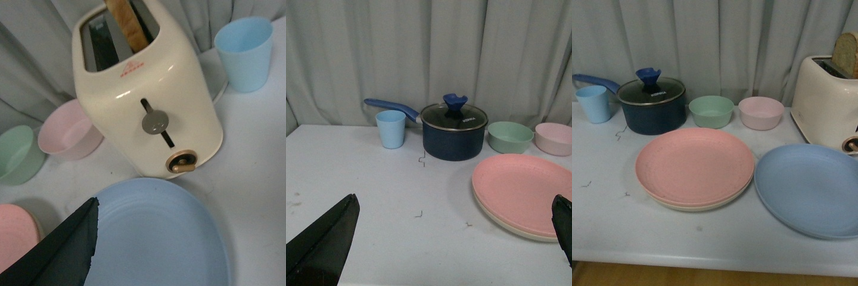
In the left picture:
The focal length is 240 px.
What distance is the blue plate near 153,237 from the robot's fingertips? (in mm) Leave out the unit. 203
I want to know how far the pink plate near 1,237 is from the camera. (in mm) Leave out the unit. 362
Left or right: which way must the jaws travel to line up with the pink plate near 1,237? left
